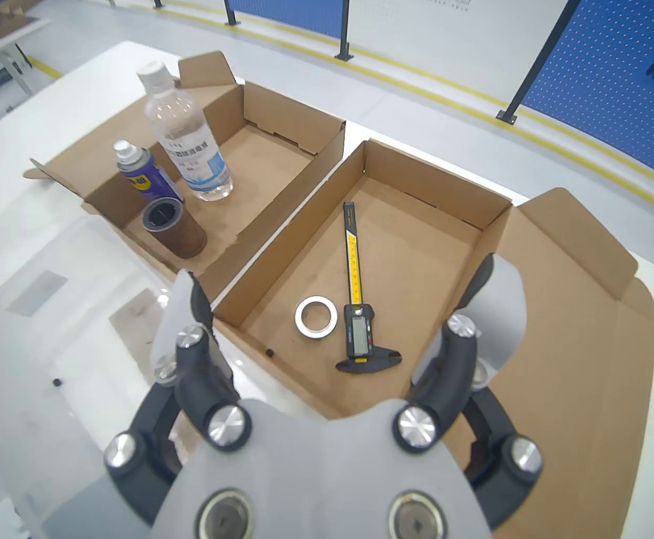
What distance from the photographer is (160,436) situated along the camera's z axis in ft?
0.23

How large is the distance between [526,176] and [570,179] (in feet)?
1.00

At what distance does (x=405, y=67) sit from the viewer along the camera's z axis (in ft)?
6.45

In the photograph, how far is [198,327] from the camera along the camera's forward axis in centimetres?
8.7

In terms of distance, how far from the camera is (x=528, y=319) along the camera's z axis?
258 millimetres

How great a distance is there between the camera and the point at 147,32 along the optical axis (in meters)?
2.47

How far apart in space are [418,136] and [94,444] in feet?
6.43

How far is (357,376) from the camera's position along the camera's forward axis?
282 millimetres

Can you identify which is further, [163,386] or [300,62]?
[300,62]

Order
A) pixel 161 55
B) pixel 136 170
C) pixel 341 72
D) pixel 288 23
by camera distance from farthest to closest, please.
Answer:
pixel 288 23
pixel 341 72
pixel 161 55
pixel 136 170

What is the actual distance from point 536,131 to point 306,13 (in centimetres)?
218.7

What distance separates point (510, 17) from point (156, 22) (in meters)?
3.68

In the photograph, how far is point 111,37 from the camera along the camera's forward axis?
2.47m

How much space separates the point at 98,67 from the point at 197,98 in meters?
0.47

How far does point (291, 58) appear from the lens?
2.10 metres

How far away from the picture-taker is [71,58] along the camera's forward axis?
2297mm

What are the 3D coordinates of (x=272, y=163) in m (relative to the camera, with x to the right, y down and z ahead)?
(-0.092, -0.180, 0.416)

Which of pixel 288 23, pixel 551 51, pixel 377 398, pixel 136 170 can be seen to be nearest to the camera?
pixel 377 398

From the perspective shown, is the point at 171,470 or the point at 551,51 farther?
the point at 551,51

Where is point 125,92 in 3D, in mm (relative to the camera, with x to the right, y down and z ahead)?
(-469, -409, 523)

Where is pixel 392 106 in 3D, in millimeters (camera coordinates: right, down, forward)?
(490, -1211, 1775)

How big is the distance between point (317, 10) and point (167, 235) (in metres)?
2.79

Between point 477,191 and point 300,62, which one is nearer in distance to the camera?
point 477,191
